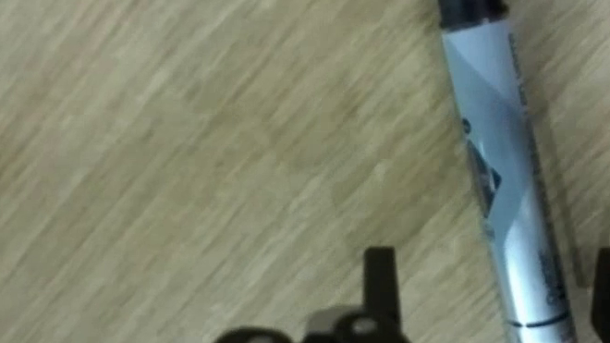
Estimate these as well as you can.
> What is the depth value of the marker at pixel [514, 183], in meters?
0.153 meters.
> What's the depth of point [47, 2] in this frame, in meters?
0.175 meters.
> distance point [540, 174] and the marker at pixel [514, 183]
[meters]
0.008 meters.
> In this photo, does point [520, 286] lie less than 0.069 meters from the point the shot was taken from?
No.
> Tell me the distance between the camera and point [163, 147]. [meters]
0.179 meters.
> Tell me the distance between the camera and point [567, 165]. [meters]
0.164 meters.
> depth of point [351, 242]
[meters]
0.177 meters.
> How far is it from point [151, 216] over to point [351, 242], in meters?
0.053 meters.
